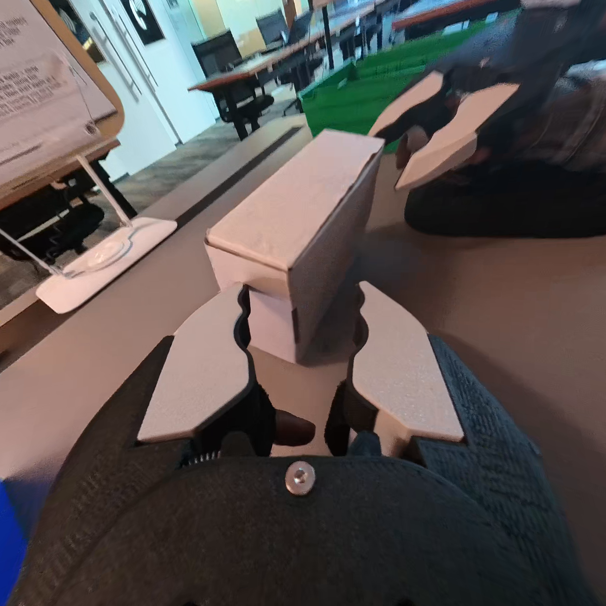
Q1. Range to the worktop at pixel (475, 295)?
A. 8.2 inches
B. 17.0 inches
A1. A

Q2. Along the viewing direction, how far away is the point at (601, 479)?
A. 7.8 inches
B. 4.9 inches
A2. B

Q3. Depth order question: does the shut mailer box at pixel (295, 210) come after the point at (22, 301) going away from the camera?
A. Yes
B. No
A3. B

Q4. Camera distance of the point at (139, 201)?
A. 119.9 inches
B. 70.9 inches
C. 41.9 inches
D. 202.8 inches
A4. A

